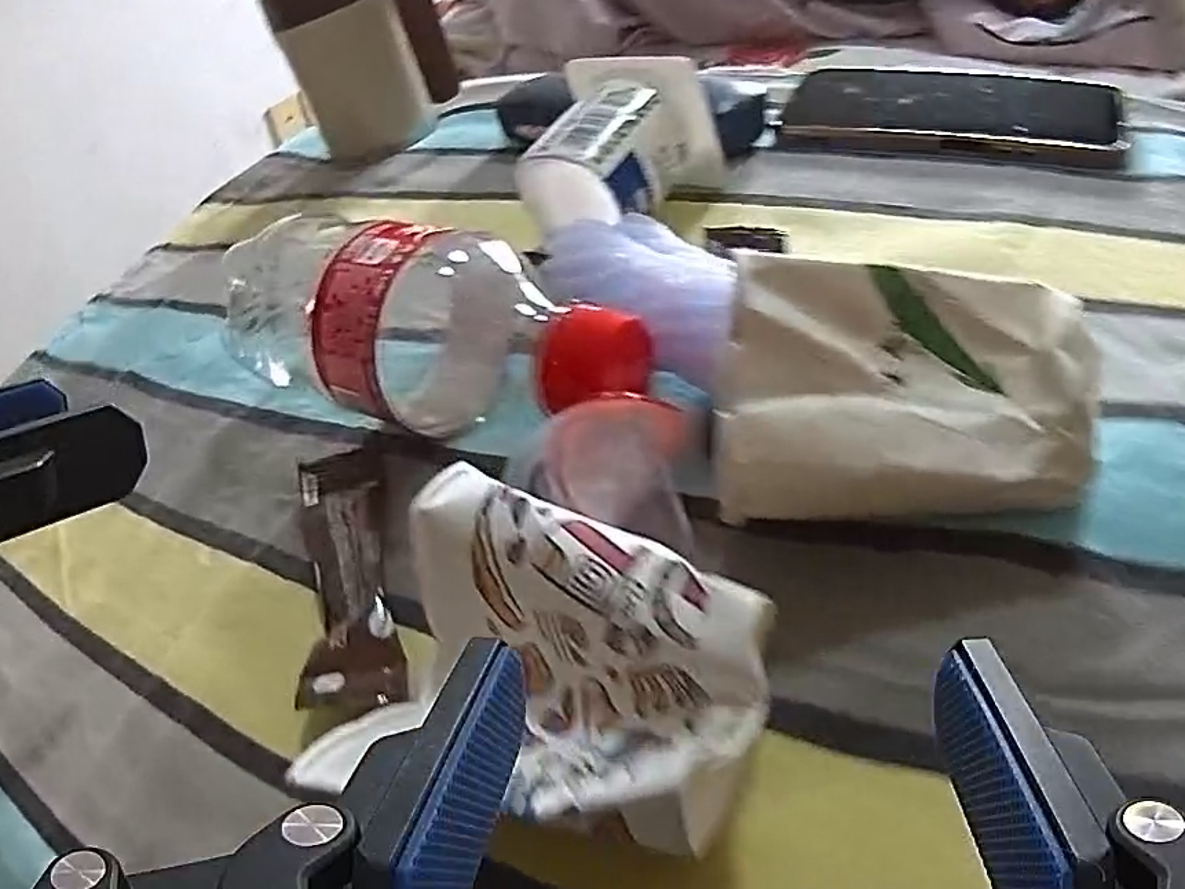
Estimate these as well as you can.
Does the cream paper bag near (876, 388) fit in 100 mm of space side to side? Yes
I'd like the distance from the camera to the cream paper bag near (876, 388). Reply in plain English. Around 172 mm.
